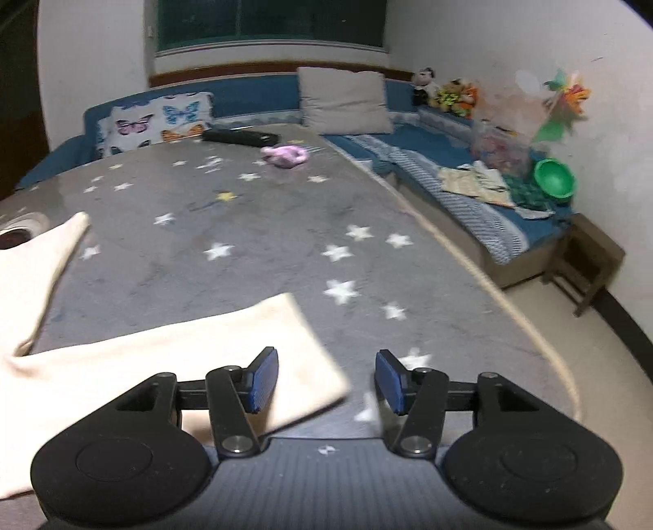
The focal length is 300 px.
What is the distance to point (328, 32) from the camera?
208.4cm

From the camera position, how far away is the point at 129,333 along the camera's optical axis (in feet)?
0.59

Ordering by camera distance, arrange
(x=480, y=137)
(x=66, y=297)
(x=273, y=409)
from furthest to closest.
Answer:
(x=480, y=137) → (x=66, y=297) → (x=273, y=409)

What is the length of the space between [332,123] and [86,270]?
1.78 m

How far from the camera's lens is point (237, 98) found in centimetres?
152.6

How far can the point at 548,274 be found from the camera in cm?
131.3

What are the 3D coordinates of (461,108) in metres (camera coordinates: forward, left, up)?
(1.713, -0.938, 1.210)

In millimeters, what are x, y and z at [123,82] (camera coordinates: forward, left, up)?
(1289, 1304, 1279)

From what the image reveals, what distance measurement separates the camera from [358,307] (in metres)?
0.21

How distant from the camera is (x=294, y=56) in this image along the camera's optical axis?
1.99 metres

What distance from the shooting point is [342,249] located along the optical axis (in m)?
0.26

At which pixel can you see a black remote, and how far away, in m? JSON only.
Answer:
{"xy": [241, 138], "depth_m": 0.479}

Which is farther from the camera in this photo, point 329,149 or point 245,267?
point 329,149

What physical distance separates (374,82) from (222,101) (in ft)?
3.35

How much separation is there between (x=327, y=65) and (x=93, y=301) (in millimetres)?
2568

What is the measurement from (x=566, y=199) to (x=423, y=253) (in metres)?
1.51

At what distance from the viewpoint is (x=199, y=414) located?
0.419 ft

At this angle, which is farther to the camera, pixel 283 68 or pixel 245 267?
pixel 283 68
